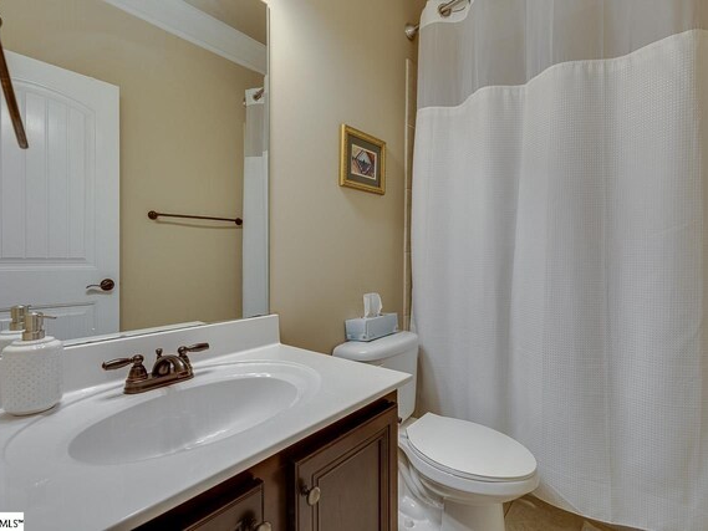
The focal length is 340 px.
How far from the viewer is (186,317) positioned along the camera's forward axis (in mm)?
947

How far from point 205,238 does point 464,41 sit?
134 centimetres

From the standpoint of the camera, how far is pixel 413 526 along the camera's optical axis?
3.98ft

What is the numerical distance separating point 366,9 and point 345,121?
52 cm

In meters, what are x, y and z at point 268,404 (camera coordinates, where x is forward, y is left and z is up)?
(0.83, 0.21, -0.34)

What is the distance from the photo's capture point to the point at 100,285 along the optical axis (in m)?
0.82

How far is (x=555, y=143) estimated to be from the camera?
3.71 feet

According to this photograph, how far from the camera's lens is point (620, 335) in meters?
1.07

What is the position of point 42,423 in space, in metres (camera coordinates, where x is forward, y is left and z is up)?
(0.61, 0.54, -0.27)

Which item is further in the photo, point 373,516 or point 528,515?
point 528,515

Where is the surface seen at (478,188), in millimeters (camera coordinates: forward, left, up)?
(1360, -506, 312)

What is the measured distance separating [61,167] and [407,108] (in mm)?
1409

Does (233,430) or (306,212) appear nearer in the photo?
(233,430)

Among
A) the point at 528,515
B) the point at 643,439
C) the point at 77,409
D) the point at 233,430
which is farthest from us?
the point at 528,515

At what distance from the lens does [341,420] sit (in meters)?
0.69

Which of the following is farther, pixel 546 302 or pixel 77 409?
pixel 546 302

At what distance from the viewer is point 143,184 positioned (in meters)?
0.88

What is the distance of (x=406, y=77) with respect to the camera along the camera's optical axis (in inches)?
66.1

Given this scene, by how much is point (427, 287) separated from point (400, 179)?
552 mm

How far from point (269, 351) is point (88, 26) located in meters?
0.91

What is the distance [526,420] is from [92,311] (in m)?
1.39

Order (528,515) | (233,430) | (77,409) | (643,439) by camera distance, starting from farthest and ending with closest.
(528,515) → (643,439) → (233,430) → (77,409)

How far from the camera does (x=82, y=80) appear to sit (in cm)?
79
